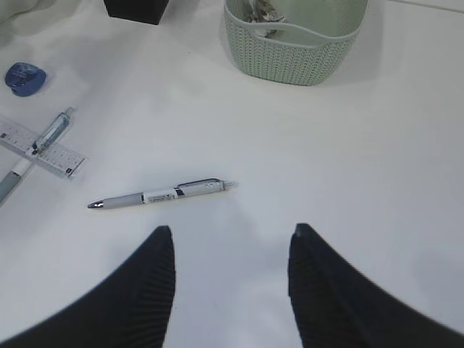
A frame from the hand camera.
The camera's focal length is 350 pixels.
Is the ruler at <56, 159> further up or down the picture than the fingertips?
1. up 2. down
1.
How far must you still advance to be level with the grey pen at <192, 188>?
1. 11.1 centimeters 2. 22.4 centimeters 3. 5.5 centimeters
2.
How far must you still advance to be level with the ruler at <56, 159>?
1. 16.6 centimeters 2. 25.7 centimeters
2.
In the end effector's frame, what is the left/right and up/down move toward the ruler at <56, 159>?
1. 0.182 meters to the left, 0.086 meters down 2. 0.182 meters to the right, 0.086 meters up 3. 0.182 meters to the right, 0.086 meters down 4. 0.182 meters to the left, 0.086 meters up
1.
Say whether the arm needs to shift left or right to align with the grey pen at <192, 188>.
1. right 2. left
2.
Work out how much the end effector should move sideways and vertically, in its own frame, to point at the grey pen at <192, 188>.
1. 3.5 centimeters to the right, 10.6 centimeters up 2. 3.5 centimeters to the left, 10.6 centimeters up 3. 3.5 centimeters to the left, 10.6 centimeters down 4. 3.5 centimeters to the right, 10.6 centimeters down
3.
